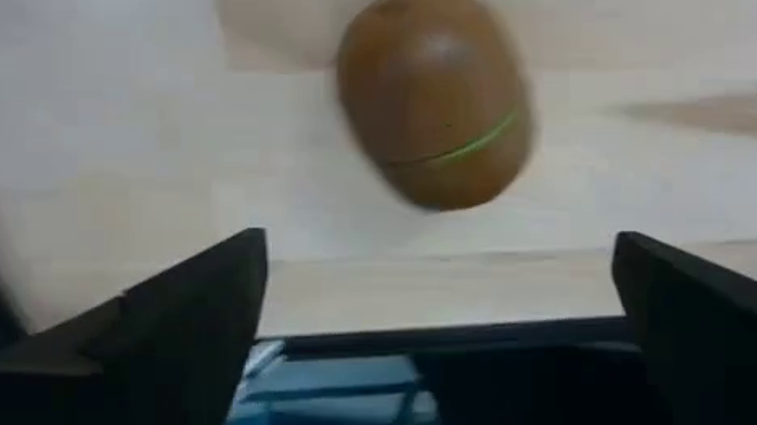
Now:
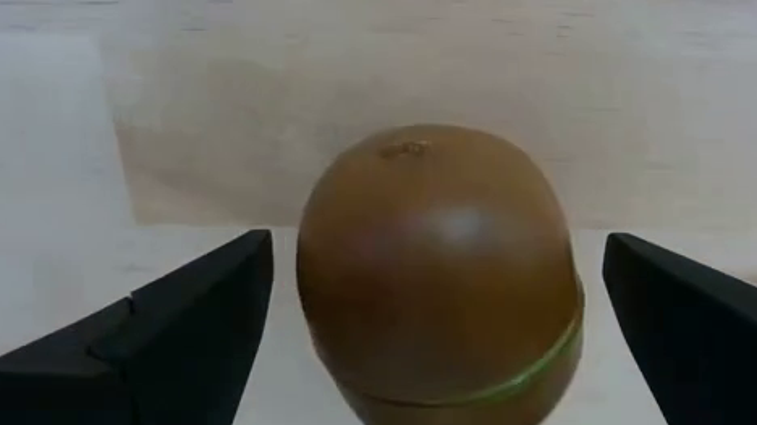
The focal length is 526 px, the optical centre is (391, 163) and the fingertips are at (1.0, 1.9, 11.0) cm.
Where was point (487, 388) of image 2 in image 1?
[461, 148]
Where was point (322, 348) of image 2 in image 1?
[354, 135]
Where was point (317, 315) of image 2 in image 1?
[350, 114]
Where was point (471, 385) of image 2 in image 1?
[450, 147]
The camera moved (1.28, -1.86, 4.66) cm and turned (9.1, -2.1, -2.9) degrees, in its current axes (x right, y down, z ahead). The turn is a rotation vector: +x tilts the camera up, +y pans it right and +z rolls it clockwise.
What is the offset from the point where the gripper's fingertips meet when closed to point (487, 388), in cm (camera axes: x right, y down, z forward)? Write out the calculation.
Same point in image 1: (461, 148)
Lens distortion: small
Corrected for the turn = (461, 148) rotated by (-9.1, 2.1, 2.9) degrees = (480, 236)
Disparity in y = 236 - 388 = -152 px
Pixels from centre = 236 - 163 = 73 px
Depth = (focal length · move down - pixels from centre · move ahead) / disparity = (526 · (-1.86) - 73 · 4.66) / (-152) = (-978.36 - 340.18) / (-152) = -1318.54 / (-152) = 8.7 cm
Right of the camera = (x - centre x) · depth / focal length = (487 - 391) · 8.7 / 526 = 1.6 cm
Down from the camera = (y - centre y) · depth / focal length = (388 - 163) · 8.7 / 526 = 3.7 cm
From the fingertips = (right, down, depth) - fingertips = (1.6, 3.7, 8.7) - (1.0, 1.9, 11.0) = (0.6, 1.8, -2.3) cm
Between the fingers? maybe
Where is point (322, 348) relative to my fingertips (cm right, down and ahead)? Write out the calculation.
Same point in image 1: (354, 135)
Lens distortion: small
Corrected for the turn = (354, 135) rotated by (-9.1, 2.1, 2.9) degrees = (373, 217)
Disparity in y = 217 - 348 = -131 px
Pixels from centre = 217 - 163 = 54 px
Depth = (focal length · move down - pixels from centre · move ahead) / disparity = (526 · (-1.86) - 54 · 4.66) / (-131) = (-978.36 - 251.64) / (-131) = -1230 / (-131) = 9.4 cm
Right of the camera = (x - centre x) · depth / focal length = (322 - 391) · 9.4 / 526 = -1.2 cm
Down from the camera = (y - centre y) · depth / focal length = (348 - 163) · 9.4 / 526 = 3.3 cm
From the fingertips = (right, down, depth) - fingertips = (-1.2, 3.3, 9.4) - (1.0, 1.9, 11.0) = (-2.2, 1.4, -1.6) cm
Between the fingers? maybe
